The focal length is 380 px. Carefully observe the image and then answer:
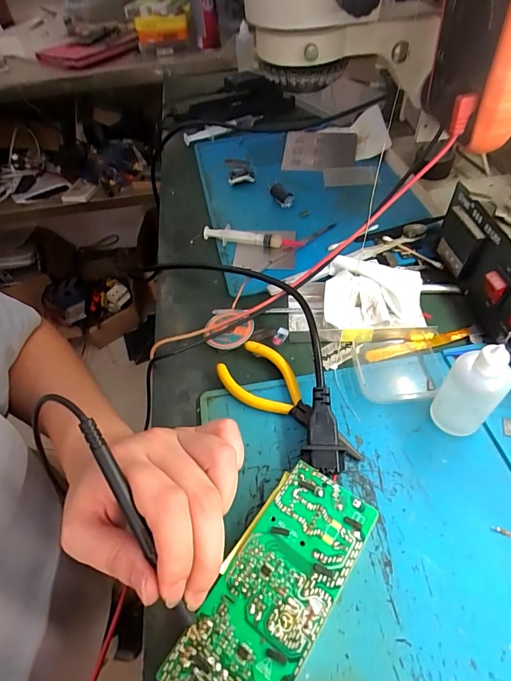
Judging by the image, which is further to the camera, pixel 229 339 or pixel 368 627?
pixel 229 339

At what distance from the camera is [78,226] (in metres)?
1.548

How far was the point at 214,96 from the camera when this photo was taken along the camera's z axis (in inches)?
26.78

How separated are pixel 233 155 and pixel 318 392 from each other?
43.8 cm

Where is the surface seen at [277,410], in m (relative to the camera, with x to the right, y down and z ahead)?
(0.017, 0.054, 0.298)

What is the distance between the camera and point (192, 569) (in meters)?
0.184

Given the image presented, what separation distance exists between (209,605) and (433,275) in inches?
13.29

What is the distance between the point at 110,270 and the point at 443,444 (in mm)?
1496

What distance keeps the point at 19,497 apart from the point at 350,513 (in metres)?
0.229

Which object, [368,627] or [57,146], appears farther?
[57,146]

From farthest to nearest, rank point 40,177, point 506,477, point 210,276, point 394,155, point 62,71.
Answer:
point 40,177 → point 62,71 → point 394,155 → point 210,276 → point 506,477

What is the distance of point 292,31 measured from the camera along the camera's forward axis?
1.054ft

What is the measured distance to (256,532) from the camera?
0.226m

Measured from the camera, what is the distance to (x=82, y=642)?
0.329m

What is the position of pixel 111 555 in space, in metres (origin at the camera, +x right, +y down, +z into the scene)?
(-0.072, 0.108, 0.191)

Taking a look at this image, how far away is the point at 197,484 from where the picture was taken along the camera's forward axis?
0.195 meters

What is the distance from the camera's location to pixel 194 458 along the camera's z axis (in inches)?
8.26

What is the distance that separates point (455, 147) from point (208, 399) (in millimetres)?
406

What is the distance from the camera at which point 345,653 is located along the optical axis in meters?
0.208

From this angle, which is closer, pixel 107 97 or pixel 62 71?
pixel 62 71

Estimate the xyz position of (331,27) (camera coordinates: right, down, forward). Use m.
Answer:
(0.062, -0.254, 0.311)

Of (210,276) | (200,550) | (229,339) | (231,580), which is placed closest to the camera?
(200,550)

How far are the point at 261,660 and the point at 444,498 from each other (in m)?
0.149
